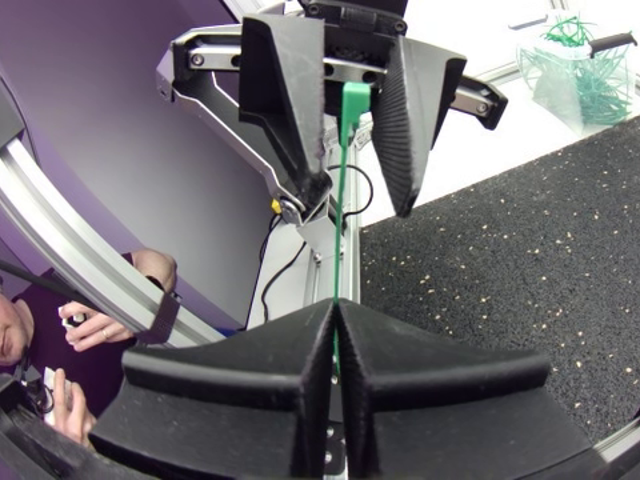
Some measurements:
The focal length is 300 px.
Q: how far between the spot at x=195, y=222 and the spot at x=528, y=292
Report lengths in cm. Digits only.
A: 164.5
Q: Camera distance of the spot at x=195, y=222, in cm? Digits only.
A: 161.8
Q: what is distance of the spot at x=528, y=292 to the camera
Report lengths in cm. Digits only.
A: 27.3
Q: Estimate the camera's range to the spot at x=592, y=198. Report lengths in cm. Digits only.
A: 27.7
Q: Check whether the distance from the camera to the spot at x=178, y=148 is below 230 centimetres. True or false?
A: true
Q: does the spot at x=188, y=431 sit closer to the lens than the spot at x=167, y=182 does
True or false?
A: true
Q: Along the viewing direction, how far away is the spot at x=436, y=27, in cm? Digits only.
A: 56.1
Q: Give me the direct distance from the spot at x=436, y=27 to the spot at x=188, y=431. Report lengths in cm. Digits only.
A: 81.0
